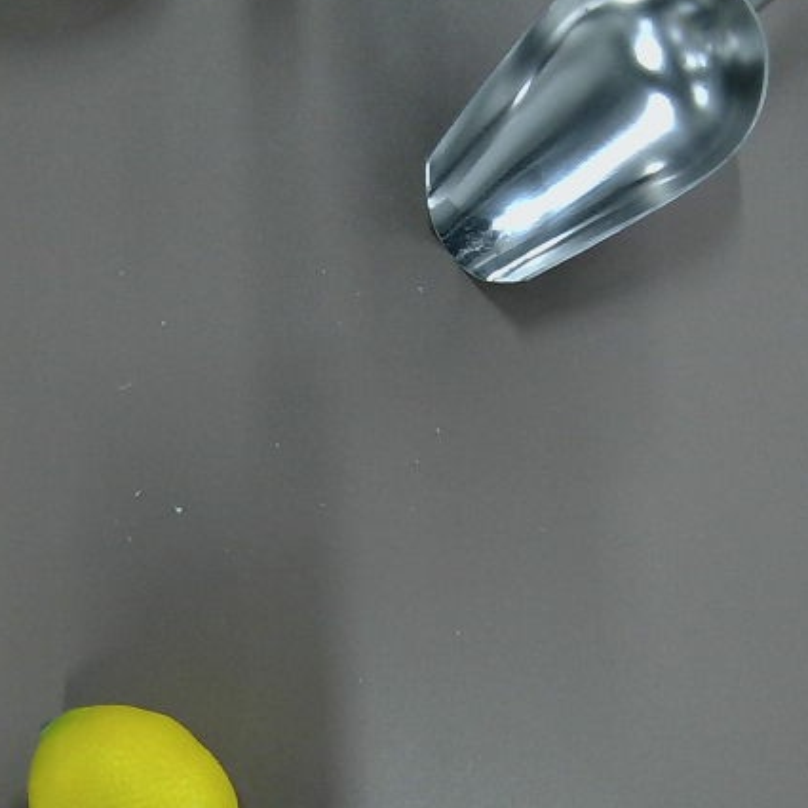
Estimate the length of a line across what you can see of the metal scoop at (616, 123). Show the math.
True size: about 9.3 cm
Edges: (521, 39), (691, 189)
Size in pixels = sqrt((691 - 521)^2 + (189 - 39)^2) = 227 px
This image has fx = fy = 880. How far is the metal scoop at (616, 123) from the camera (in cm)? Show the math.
Distance = focal length * true size / size in pixels = 880 * 9.3 / 227 = 36.1 cm
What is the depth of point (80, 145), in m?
0.397
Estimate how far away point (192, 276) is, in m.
0.390
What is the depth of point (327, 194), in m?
0.390
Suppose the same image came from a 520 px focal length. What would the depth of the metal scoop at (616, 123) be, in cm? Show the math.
Distance = focal length * true size / size in pixels = 520 * 9.3 / 227 = 21.3 cm
